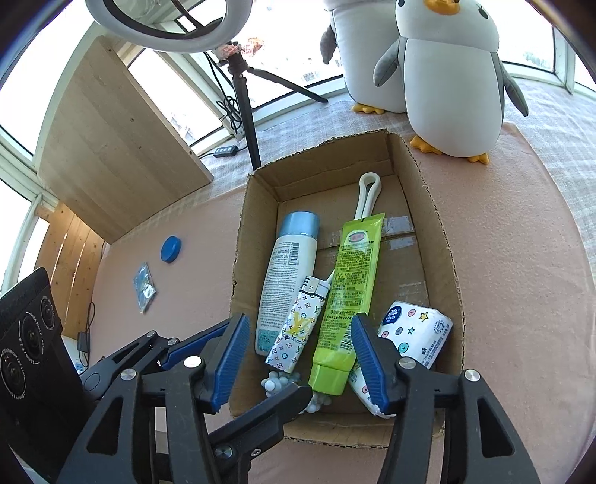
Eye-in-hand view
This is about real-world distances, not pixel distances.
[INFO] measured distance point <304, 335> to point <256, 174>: 7.1 inches
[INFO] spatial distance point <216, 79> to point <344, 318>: 17.7 inches
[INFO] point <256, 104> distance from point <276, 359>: 19.0 inches
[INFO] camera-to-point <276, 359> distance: 6.5 inches
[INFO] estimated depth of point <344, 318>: 6.4 inches
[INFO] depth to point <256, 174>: 9.7 inches
